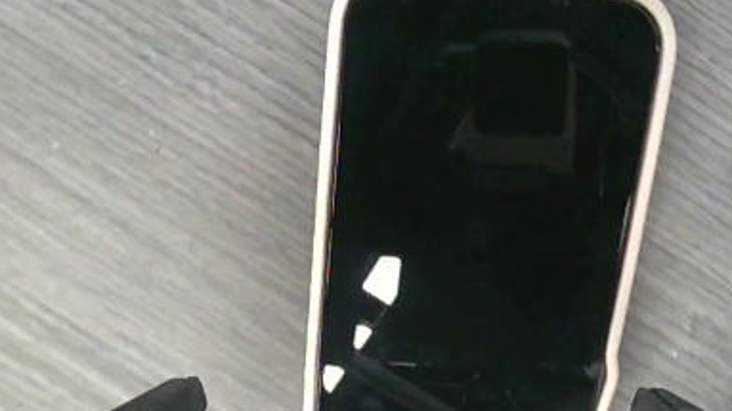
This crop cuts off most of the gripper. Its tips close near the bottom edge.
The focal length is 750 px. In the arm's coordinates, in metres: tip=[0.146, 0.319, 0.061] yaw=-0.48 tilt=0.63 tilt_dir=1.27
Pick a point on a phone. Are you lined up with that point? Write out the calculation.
Phone: pixel (494, 98)
Where the gripper would land, going straight down: (437, 343)
Offset right in the image ≈ 0.012 m
Offset up in the image ≈ 0.059 m
Image right, in the arm's axes = (cos(yaw), sin(yaw)) = (cos(-0.48), sin(-0.48)) = (0.887, -0.462)
Image up, in the arm's axes = (-sin(yaw), cos(yaw)) = (0.462, 0.887)
Move = offset right · image right + offset up · image up = 0.012 · (0.887, -0.462) + 0.059 · (0.462, 0.887) = (0.038, 0.047) m
Goal = tip + move = (0.146, 0.319) + (0.038, 0.047) = (0.184, 0.366) m
Distance to move = √(0.038² + 0.047²) = 0.060 m
Lined up (within 0.02 m)? 0.060 ≥ 0.02, so no
